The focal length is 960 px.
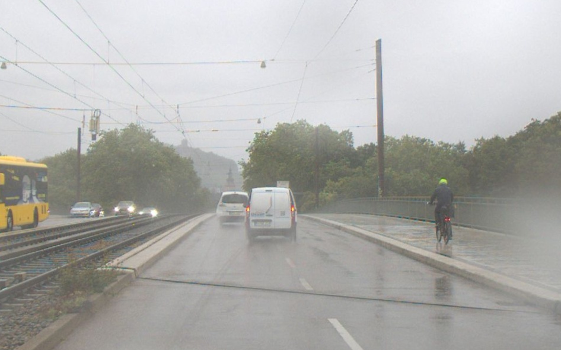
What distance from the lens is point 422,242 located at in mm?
29524

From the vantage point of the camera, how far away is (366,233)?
36.8m

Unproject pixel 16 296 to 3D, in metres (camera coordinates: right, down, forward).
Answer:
(-3.98, 1.76, 14.32)

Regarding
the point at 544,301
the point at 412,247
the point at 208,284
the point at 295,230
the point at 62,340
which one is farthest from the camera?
the point at 295,230

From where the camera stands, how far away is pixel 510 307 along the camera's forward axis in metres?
14.1

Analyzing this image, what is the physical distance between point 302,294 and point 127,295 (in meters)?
3.16

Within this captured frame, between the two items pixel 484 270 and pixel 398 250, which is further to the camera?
pixel 398 250

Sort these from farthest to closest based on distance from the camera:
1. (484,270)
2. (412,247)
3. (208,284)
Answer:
1. (412,247)
2. (484,270)
3. (208,284)

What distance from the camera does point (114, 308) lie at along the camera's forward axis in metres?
14.2

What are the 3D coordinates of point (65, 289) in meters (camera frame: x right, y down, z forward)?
(-3.21, 1.63, 14.18)

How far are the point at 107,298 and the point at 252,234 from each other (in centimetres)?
1671

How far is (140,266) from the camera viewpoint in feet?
64.5

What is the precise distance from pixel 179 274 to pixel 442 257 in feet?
22.5

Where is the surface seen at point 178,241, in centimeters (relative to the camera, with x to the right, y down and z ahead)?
(-328, 203, 3044)

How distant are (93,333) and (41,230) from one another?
31.6 metres

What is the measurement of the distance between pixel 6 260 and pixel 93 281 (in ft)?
29.3

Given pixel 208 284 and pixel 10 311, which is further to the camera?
pixel 208 284

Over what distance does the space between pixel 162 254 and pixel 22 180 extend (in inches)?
791

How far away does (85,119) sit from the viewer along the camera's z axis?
6526 centimetres

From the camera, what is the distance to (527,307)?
1430cm

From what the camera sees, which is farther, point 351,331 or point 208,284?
point 208,284

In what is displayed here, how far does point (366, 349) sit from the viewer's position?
10.1 metres

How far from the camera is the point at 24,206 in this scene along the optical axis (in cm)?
4320
